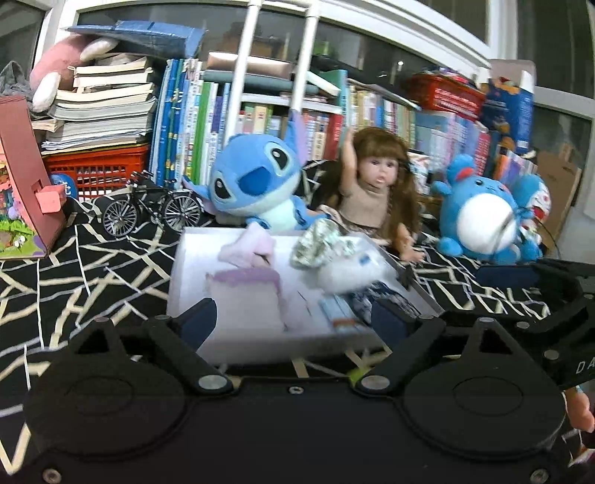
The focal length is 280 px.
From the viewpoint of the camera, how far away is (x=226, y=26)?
1.827 feet

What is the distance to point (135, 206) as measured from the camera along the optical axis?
405 mm

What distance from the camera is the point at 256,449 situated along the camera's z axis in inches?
1.52

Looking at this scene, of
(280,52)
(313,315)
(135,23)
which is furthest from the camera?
(280,52)

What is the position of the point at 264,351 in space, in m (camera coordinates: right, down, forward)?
(-0.027, 0.101, 0.228)

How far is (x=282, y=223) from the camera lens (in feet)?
1.46

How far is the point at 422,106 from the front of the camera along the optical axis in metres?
0.65

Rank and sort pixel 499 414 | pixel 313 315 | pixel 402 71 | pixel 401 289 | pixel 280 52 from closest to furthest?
pixel 499 414 < pixel 313 315 < pixel 401 289 < pixel 280 52 < pixel 402 71

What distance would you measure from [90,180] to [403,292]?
548 millimetres

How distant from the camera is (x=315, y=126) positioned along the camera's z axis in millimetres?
535

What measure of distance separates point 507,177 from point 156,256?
90.2cm

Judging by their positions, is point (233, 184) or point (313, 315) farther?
point (233, 184)

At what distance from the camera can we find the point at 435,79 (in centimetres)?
57.8

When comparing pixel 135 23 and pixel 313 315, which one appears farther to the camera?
pixel 135 23

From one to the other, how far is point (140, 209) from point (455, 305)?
0.53m

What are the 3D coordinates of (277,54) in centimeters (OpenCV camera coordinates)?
(-5.1, -52.1, 68.0)

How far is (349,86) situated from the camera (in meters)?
0.55

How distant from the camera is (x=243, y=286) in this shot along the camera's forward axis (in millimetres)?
254

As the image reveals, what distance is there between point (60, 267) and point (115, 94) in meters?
0.28

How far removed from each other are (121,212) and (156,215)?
0.06 m

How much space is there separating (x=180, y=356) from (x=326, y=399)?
0.04 m

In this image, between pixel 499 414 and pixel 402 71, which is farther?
pixel 402 71

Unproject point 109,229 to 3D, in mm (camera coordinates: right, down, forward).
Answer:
(-307, -9, 382)
